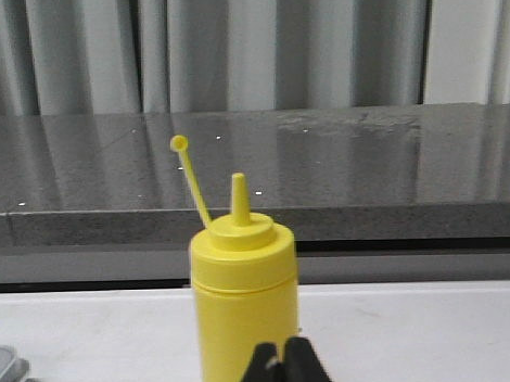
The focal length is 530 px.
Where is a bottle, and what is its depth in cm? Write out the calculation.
Location: (243, 253)
Endpoints: (191, 279), (296, 265)
Size in pixels = √((296 - 191)² + (279 - 265)²) = 106 px
Actual size ≈ 5.7 cm
Distance from the camera = focal length · actual size / size in pixels = 530 · 5.7 / 106 = 28.5 cm
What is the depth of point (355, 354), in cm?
46.1
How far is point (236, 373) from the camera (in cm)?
28.3
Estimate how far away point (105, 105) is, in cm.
116.1
